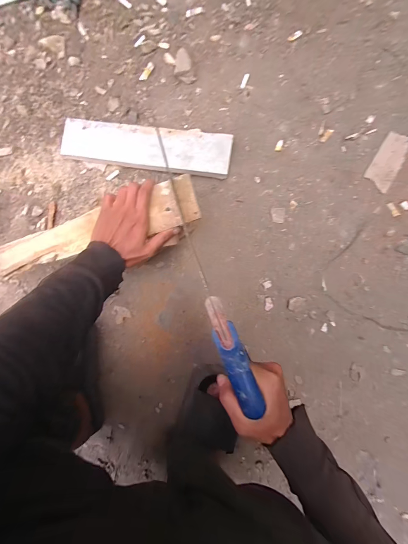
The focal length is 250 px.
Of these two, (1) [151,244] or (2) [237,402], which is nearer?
(2) [237,402]

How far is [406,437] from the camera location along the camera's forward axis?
53.9 centimetres

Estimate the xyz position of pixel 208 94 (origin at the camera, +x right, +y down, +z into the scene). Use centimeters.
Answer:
(0.7, -36.6, 49.3)

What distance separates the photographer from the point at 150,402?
57.9cm

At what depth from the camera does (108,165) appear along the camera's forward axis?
0.51 meters

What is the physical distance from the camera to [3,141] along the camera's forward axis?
0.52m

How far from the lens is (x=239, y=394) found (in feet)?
0.98

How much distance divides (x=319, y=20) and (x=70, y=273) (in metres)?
0.63

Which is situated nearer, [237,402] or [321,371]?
[237,402]

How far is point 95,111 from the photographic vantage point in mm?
499

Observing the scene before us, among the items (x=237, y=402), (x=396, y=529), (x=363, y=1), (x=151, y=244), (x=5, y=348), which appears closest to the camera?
(x=5, y=348)

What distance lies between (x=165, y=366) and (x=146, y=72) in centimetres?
62.4

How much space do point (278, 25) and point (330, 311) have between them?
1.879 ft

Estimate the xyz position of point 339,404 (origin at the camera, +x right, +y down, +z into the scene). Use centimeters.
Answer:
(27.0, 26.3, 54.5)

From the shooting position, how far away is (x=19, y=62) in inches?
19.25

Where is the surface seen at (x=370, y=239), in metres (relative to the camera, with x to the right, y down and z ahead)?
(0.323, -0.067, 0.510)

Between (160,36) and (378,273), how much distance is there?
2.124 feet

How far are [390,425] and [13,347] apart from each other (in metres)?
0.67

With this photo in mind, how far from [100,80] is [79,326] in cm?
51.3

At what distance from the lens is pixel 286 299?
1.755 feet

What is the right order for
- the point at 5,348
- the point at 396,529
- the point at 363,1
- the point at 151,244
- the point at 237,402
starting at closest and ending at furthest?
the point at 5,348, the point at 237,402, the point at 151,244, the point at 363,1, the point at 396,529

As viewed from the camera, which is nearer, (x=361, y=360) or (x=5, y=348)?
(x=5, y=348)

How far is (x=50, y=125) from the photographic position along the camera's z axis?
1.670ft
